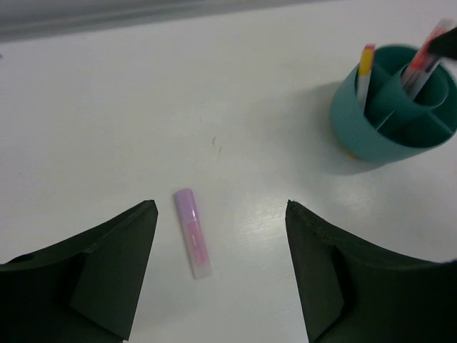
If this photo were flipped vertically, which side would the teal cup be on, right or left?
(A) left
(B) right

B

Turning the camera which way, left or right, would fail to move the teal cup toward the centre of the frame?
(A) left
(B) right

A

